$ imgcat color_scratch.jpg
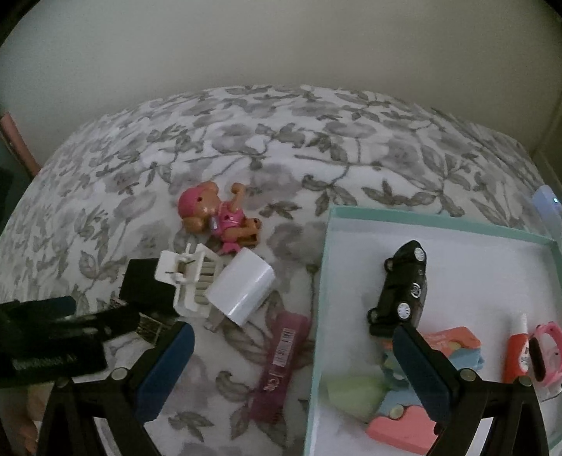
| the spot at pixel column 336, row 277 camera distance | 17 centimetres |
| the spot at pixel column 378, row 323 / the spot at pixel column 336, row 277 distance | 5 centimetres |
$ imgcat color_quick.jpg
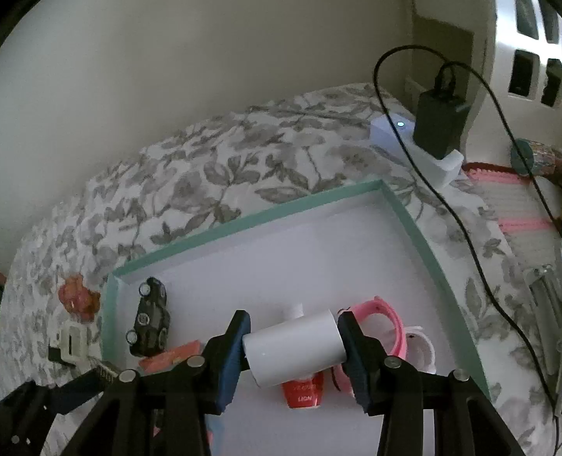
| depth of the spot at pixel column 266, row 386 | 9 centimetres |
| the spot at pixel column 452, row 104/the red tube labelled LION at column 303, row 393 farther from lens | The spot at pixel column 452, row 104 |
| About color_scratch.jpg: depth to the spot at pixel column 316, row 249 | 19 centimetres |
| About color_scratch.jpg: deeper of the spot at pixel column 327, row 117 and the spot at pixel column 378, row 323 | The spot at pixel column 327, row 117 |
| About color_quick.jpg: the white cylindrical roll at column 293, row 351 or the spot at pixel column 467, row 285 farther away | The spot at pixel column 467, row 285 |
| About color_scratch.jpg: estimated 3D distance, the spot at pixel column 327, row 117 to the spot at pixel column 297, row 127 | 5 centimetres |
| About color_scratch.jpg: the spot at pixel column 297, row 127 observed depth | 30 centimetres |
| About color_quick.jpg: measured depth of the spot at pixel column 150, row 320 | 17 centimetres |
